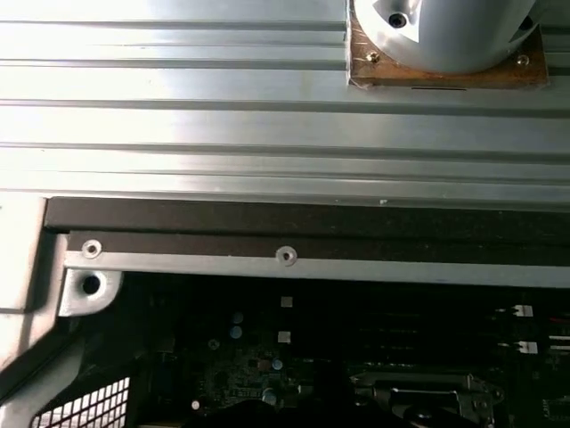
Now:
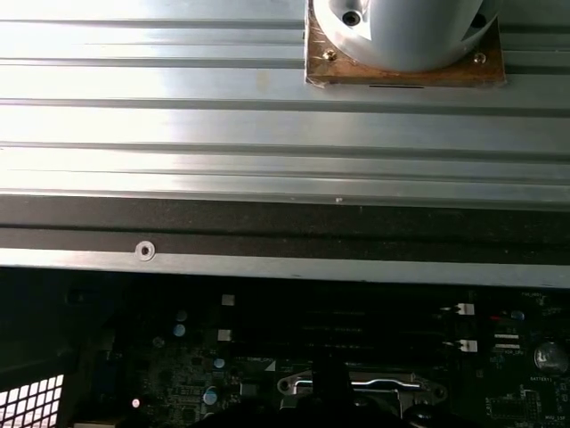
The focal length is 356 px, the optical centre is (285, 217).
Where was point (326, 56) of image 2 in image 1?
[369, 58]
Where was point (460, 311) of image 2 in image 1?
[518, 313]
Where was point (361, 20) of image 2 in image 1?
[407, 22]
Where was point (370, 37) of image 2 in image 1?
[418, 39]
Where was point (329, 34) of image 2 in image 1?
[371, 36]
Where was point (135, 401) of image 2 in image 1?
[195, 403]
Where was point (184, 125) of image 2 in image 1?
[227, 126]
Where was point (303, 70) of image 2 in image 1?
[345, 72]
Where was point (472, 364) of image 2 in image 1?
[532, 365]
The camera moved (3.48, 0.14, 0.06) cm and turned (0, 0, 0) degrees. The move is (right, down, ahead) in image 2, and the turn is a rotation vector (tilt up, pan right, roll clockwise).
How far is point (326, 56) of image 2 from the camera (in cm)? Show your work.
In image 1: (369, 58)
Lens distortion: small
With the camera's turn undone = (369, 58) rotated by (0, 0, 0) degrees = (369, 58)
Shift in x = 369 - 326 = 43 px
Pixels from centre = 369 - 285 = 84 px
Depth = (focal length * move right - pixels from centre * move ahead) / shift = (356 * 3.48 - 84 * 0.06) / 43 = (1238.88 - 5.04) / 43 = 1233.84 / 43 = 28.7 cm
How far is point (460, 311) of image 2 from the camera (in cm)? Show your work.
In image 1: (518, 313)
Lens distortion: small
With the camera's turn undone = (518, 313) rotated by (0, 0, 0) degrees = (518, 313)
Shift in x = 518 - 460 = 58 px
Pixels from centre = 518 - 285 = 233 px
Depth = (focal length * move right - pixels from centre * move ahead) / shift = (356 * 3.48 - 233 * 0.06) / 58 = (1238.88 - 13.98) / 58 = 1224.9 / 58 = 21.1 cm
